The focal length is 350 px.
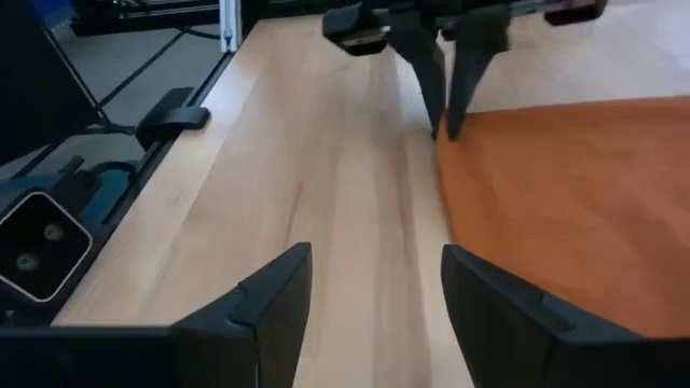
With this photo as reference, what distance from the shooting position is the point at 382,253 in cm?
18.3

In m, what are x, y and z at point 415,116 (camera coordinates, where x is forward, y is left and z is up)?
(0.273, -0.053, 0.061)

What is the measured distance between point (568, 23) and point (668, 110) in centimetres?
9.8

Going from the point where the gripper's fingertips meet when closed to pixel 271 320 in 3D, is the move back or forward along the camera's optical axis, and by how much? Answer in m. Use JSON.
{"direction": "back", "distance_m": 0.045}

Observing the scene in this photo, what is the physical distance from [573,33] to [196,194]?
39.3cm

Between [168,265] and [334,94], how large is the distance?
0.20 meters

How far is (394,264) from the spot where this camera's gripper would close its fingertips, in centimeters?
7.1

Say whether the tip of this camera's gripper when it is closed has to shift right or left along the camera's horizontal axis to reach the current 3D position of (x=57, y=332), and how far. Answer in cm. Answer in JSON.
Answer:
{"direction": "left", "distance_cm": 4.0}

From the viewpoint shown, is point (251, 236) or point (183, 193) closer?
point (251, 236)

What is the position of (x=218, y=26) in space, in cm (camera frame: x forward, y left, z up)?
(48.9, 18.1, 23.7)

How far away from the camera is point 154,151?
274 mm

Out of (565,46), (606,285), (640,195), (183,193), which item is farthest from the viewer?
(565,46)

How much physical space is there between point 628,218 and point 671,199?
31 mm

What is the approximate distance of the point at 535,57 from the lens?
329mm

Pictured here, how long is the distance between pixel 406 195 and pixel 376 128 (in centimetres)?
7.6

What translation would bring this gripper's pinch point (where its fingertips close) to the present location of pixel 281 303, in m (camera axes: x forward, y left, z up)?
(-0.038, 0.024, -0.003)

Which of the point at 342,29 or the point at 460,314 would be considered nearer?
the point at 460,314

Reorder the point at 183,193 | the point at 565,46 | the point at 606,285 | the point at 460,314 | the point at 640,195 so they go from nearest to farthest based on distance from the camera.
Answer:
the point at 460,314 → the point at 606,285 → the point at 640,195 → the point at 183,193 → the point at 565,46

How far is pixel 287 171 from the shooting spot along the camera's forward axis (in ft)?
0.78

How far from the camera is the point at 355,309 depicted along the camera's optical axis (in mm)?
161

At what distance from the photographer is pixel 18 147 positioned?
166.6 cm

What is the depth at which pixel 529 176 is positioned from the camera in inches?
8.38

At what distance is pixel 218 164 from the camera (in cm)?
25.2

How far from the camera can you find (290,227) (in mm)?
201

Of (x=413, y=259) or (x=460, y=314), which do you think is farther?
(x=413, y=259)

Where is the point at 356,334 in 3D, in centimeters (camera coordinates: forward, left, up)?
(15.3, -0.4, -6.1)

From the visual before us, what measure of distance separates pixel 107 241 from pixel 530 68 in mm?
356
